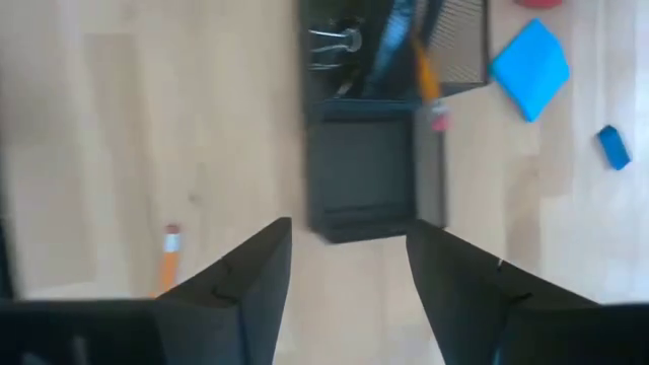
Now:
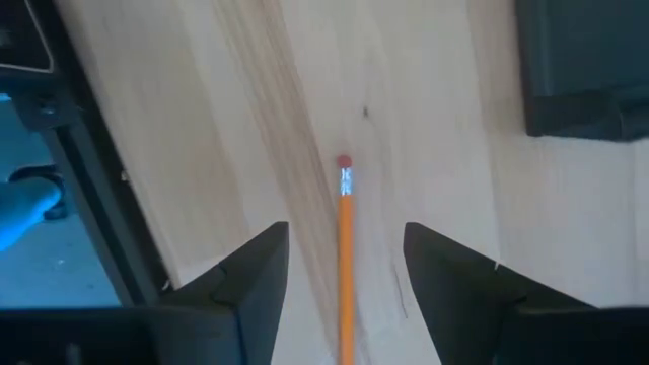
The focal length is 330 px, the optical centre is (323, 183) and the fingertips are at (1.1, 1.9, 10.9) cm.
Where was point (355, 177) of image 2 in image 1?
[179, 241]
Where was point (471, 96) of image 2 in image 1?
[270, 197]
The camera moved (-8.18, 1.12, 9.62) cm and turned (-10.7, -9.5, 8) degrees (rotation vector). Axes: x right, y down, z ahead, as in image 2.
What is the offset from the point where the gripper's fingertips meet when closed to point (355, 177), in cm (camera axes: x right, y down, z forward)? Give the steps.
Match in image 1: (179, 241)
Lens distortion: small
Without the rotation = (179, 241) rotated by (10.7, 9.5, -8) degrees = (247, 192)
Parallax in x = 247 − 355 = -108 px
Pixels from centre = 247 − 323 = -76 px
Depth = (focal length × move right − pixels from centre × move ahead) ÷ parallax = (330 × (-8.18) − (-76) × 9.62) ÷ (-108) = (-2699.4 − (-731.12)) ÷ (-108) = -1968.28 ÷ (-108) = 18.2 cm
Right of the camera = (x − centre x) × depth ÷ focal length = (355 − 323) × 18.2 ÷ 330 = 1.8 cm
Down from the camera = (y − centre y) × depth ÷ focal length = (177 − 183) × 18.2 ÷ 330 = -0.3 cm
From the fingertips = (right, down, depth) − fingertips = (1.8, -0.3, 18.2) − (1.1, 1.9, 10.9) = (0.7, -2.2, 7.3) cm
Between the fingers? no
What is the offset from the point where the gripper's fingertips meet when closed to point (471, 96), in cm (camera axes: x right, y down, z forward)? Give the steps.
Match in image 1: (270, 197)
Lens distortion: small
Without the rotation = (270, 197) rotated by (10.7, 9.5, -8) degrees = (323, 139)
Parallax in x = 323 − 471 = -148 px
Pixels from centre = 323 − 323 = 0 px
Depth = (focal length × move right − pixels from centre × move ahead) ÷ parallax = (330 × (-8.18) − 0 × 9.62) ÷ (-148) = (-2699.4 − 0) ÷ (-148) = -2699.4 ÷ (-148) = 18.2 cm
Right of the camera = (x − centre x) × depth ÷ focal length = (471 − 323) × 18.2 ÷ 330 = 8.2 cm
Down from the camera = (y − centre y) × depth ÷ focal length = (96 − 183) × 18.2 ÷ 330 = -4.8 cm
From the fingertips = (right, down, depth) − fingertips = (8.2, -4.8, 18.2) − (1.1, 1.9, 10.9) = (7.1, -6.7, 7.3) cm
Between the fingers? no
